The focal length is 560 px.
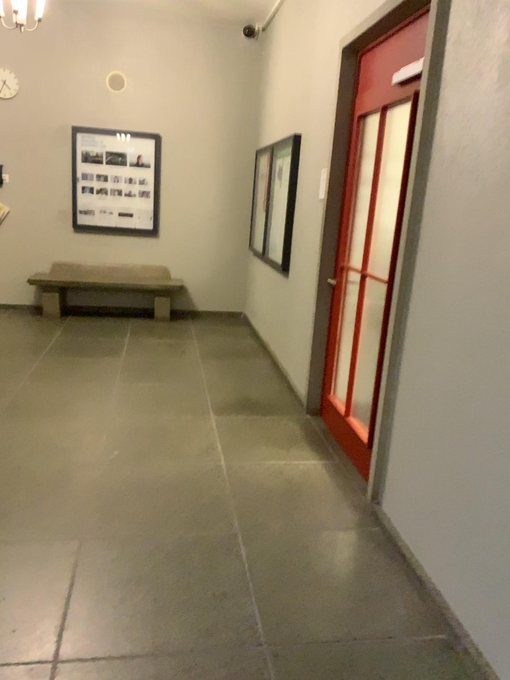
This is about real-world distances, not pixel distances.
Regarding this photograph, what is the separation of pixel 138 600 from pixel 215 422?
177 cm

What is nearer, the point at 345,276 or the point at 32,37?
the point at 345,276

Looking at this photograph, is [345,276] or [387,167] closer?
[387,167]

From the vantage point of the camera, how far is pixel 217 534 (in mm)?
2535

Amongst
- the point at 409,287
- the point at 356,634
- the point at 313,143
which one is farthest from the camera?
the point at 313,143

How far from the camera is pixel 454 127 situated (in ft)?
7.15

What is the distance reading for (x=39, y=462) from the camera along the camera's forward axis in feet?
10.1

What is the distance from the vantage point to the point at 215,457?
330 centimetres

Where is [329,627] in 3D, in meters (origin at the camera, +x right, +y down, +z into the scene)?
(0.27, 1.06, 2.03)

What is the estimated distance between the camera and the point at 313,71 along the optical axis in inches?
168

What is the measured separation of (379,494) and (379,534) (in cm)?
23

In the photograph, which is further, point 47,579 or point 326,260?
point 326,260

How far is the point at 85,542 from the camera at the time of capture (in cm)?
240

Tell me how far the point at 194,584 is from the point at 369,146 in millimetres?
2496

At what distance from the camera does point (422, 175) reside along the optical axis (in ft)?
7.86

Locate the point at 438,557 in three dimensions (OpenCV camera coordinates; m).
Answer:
(0.71, 0.87, 2.18)

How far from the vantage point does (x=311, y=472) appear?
10.4 feet

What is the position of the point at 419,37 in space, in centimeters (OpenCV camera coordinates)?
(78, -139, 266)

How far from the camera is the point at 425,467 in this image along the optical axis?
2322 millimetres

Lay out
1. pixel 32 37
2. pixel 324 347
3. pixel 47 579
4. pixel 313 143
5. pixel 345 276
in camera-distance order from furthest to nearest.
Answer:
pixel 32 37, pixel 313 143, pixel 324 347, pixel 345 276, pixel 47 579

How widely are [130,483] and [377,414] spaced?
1.31 meters

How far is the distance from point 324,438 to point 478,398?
1.81 meters

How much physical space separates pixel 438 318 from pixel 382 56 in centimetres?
172
